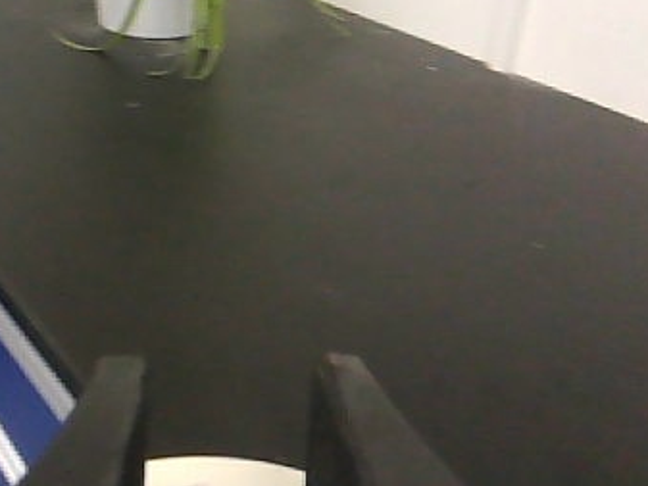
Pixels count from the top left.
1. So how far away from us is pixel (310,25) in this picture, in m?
Approx. 1.33 m
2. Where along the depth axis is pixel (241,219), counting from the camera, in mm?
Approx. 792 mm
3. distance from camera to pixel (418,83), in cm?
Approx. 116 cm
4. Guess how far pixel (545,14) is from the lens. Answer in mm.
Approx. 1176 mm
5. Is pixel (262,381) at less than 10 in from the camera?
No
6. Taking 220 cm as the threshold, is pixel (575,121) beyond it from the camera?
No
